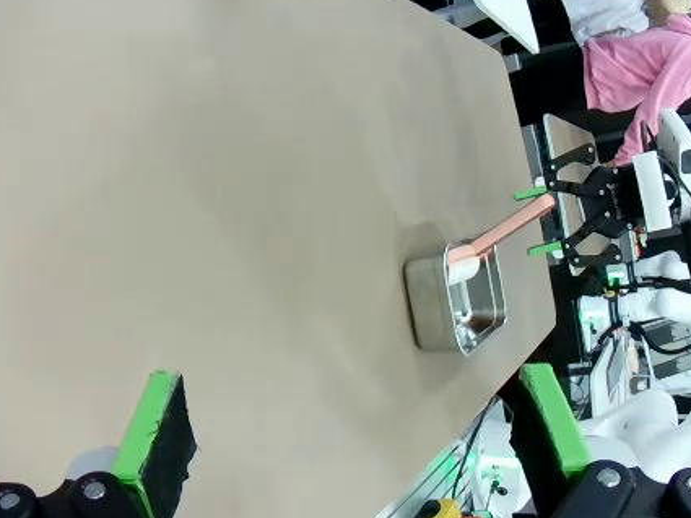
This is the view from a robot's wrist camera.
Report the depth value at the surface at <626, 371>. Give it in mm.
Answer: 2536 mm
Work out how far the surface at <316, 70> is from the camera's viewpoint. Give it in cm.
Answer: 55.8 cm
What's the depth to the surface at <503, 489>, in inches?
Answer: 42.4 in
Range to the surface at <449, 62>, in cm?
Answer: 88.3 cm
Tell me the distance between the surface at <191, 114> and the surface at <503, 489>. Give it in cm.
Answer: 96.8 cm
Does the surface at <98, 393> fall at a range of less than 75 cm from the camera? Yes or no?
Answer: yes
